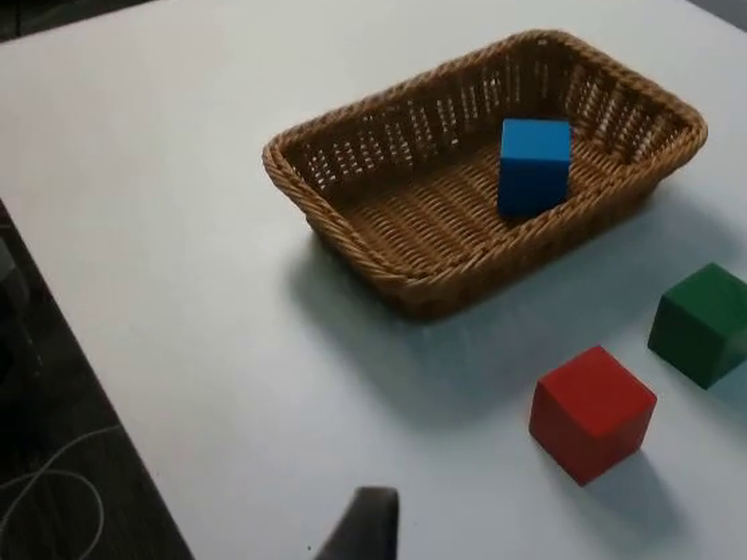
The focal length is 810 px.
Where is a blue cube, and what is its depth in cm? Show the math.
Position in the image: (534, 162)
Edges: (500, 167), (569, 171)
Apparent span = sqrt((569 - 500)^2 + (171 - 167)^2) = 69 px
Real span: about 5.0 cm
Depth = focal length * real span / apparent span = 810 * 5.0 / 69 = 58.7 cm
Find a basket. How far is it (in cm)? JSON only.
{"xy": [401, 286], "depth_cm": 50.4}
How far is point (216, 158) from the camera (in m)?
0.692
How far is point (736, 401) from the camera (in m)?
0.523
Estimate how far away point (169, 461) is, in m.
0.487
